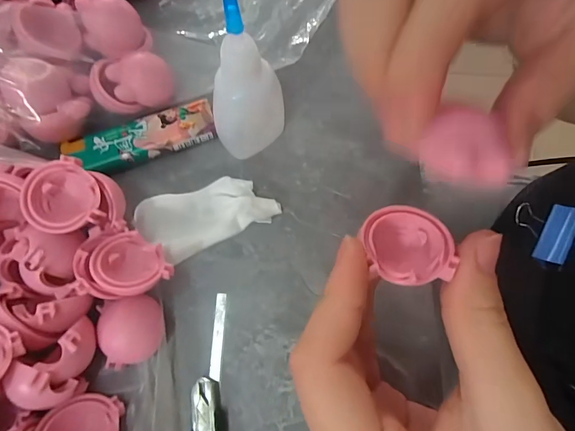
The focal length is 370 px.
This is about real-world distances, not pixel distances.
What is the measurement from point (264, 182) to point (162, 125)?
0.198ft

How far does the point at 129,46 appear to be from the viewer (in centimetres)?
19.8

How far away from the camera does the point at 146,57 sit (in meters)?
0.194

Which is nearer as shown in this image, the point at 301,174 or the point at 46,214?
the point at 46,214

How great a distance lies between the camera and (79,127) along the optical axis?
18.7 centimetres

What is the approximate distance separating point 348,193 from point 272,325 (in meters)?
0.076

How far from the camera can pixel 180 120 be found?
19.3 centimetres

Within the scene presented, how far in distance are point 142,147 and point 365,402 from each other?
156 millimetres

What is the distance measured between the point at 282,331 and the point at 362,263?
0.226ft

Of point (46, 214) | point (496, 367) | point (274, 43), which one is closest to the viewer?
point (496, 367)

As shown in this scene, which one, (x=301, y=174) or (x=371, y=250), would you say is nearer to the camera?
(x=371, y=250)

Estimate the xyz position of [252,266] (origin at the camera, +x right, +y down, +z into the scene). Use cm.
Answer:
(-1.7, 2.5, 17.9)

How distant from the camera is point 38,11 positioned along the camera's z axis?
0.177 meters

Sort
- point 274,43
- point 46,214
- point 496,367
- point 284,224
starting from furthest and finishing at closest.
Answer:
point 274,43
point 284,224
point 46,214
point 496,367

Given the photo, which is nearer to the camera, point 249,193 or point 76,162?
point 76,162

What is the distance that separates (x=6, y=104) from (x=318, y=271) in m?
0.166

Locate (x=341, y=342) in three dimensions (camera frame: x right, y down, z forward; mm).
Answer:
(15, 36, 104)

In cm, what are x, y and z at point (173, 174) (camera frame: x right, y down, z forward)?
(-6.0, -2.1, 19.5)

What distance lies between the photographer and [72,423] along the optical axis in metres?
0.148

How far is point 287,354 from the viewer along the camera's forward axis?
16.5 cm

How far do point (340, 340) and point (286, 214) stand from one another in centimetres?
9.2

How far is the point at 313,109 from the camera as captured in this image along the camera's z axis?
0.689 ft

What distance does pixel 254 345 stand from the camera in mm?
167
